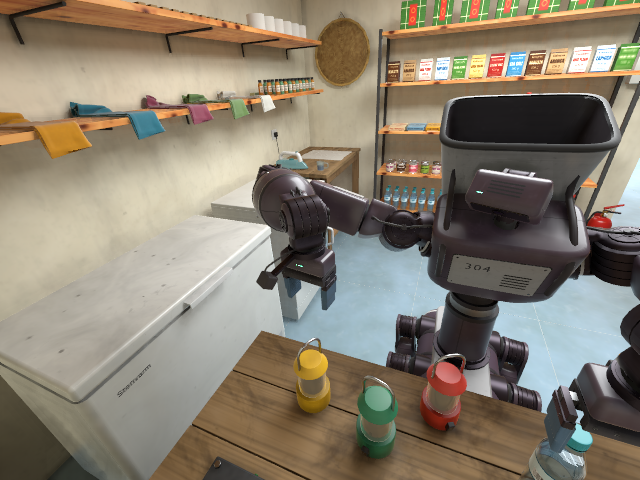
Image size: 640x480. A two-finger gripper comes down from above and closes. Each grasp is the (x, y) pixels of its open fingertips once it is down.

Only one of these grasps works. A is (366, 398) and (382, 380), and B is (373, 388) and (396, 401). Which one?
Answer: A

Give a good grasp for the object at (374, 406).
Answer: [[356, 393], [374, 374]]

